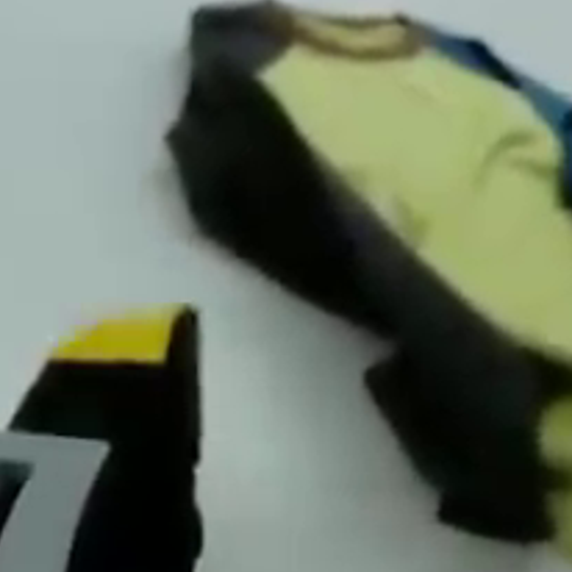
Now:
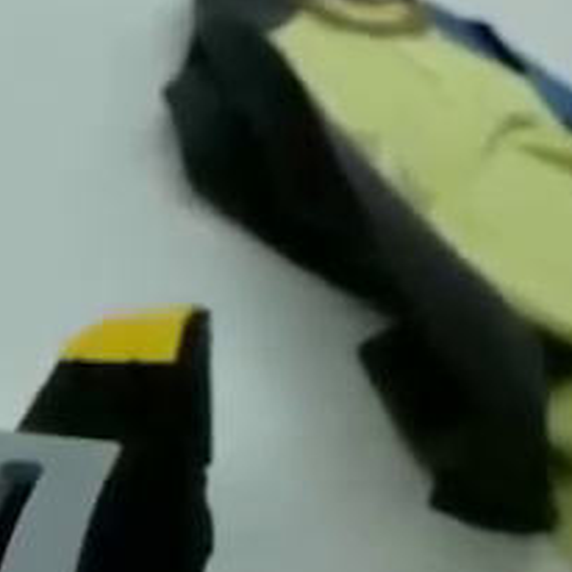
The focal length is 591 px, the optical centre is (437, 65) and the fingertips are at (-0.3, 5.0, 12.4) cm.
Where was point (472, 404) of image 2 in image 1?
[469, 425]
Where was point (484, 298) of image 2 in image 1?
[477, 323]
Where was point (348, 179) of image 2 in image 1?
[344, 209]
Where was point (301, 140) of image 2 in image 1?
[296, 174]
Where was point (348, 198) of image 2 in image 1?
[344, 228]
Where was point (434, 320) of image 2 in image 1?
[431, 346]
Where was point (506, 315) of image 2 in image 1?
[499, 338]
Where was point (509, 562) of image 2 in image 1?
[511, 570]
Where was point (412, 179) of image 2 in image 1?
[406, 205]
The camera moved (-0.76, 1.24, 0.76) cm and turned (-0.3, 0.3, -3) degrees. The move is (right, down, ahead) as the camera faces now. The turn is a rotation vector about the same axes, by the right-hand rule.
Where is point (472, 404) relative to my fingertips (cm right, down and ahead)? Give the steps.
Match in image 1: (469, 425)
Lens distortion: too large to triangulate
Depth ≈ 15.3 cm
Right of the camera ≈ 1.1 cm
Down from the camera ≈ 10.0 cm
From the fingertips = (right, down, depth) - fingertips = (1.1, 10.0, 15.3) - (-0.3, 5.0, 12.4) = (1.4, 5.0, 2.9) cm
Between the fingers? no
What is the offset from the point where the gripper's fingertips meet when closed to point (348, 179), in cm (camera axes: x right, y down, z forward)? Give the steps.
Match in image 1: (344, 209)
Lens distortion: too large to triangulate
Depth ≈ 19.7 cm
Right of the camera = (x - centre x) * depth / focal length = (348 - 437) * 19.7 / 591 = -3.0 cm
Down from the camera = (y - centre y) * depth / focal length = (179 - 65) * 19.7 / 591 = 3.8 cm
From the fingertips = (right, down, depth) - fingertips = (-3.0, 3.8, 19.7) - (-0.3, 5.0, 12.4) = (-2.7, -1.2, 7.3) cm
Between the fingers? no
